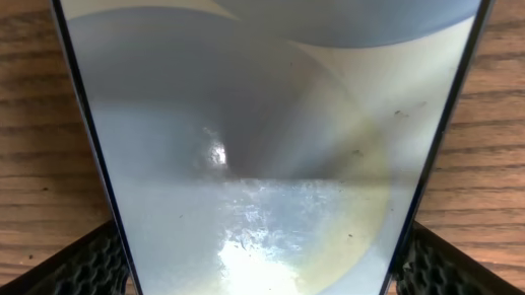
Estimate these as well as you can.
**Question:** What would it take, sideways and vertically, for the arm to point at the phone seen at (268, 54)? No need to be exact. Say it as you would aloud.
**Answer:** right by four millimetres, up by fifty-six millimetres

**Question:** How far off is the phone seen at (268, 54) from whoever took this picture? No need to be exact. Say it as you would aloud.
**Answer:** sixty-three millimetres

